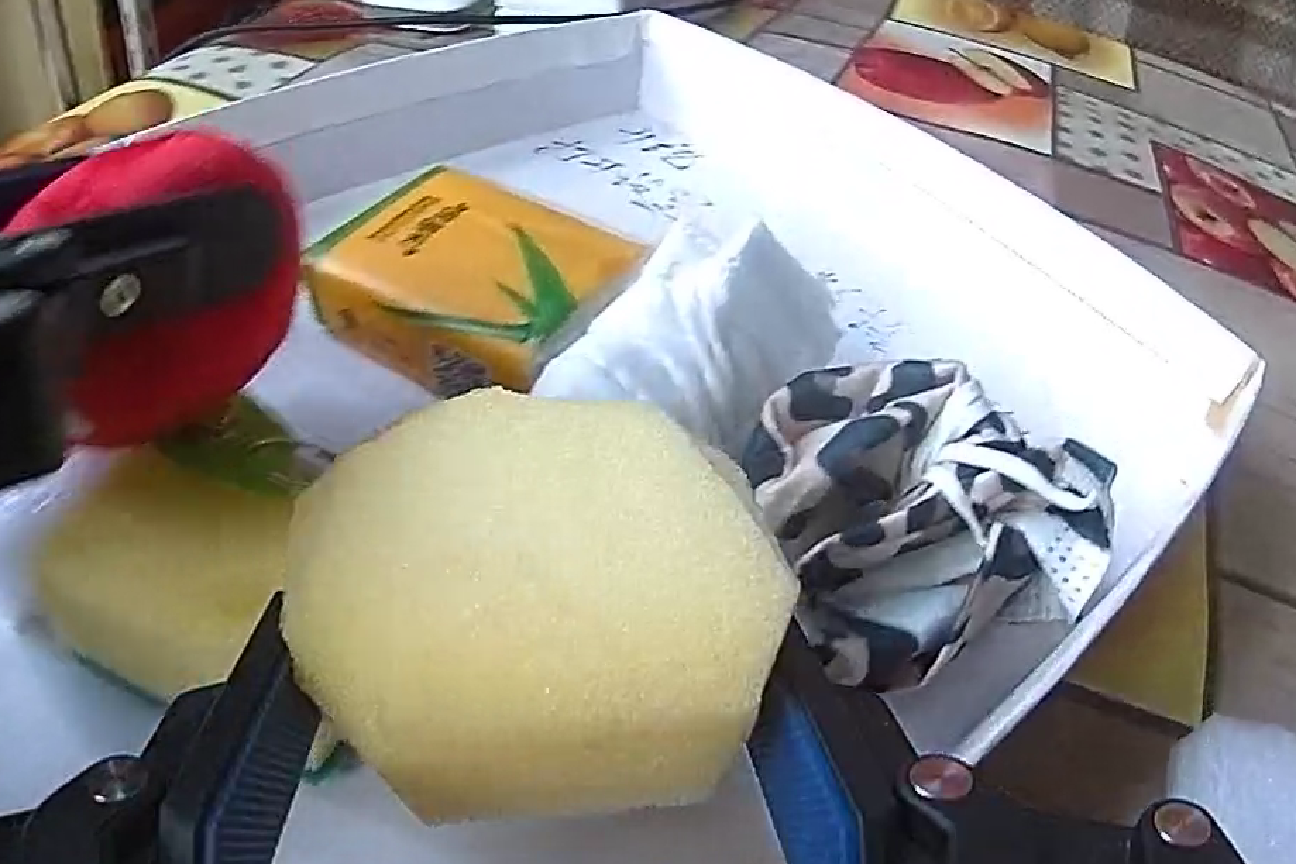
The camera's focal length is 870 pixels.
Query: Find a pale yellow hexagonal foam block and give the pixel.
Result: (539, 602)
